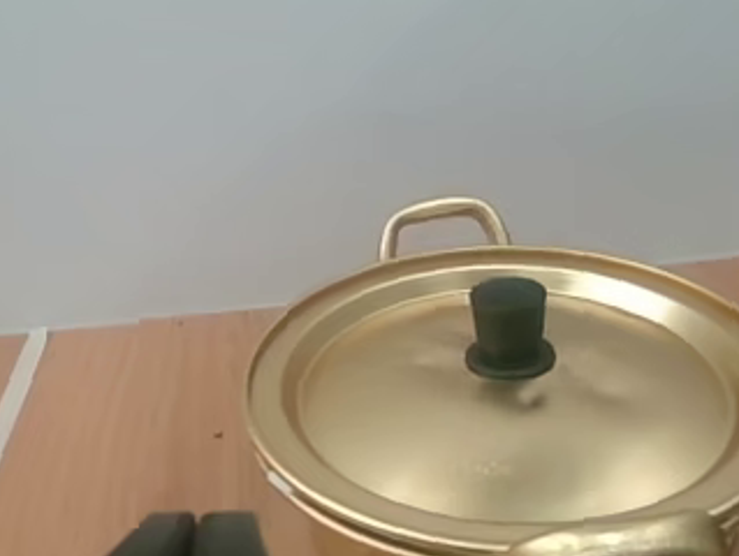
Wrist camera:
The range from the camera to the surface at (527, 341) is 28 cm.
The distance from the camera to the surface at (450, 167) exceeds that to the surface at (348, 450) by 21 cm.
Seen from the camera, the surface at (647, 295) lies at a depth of 33 cm.
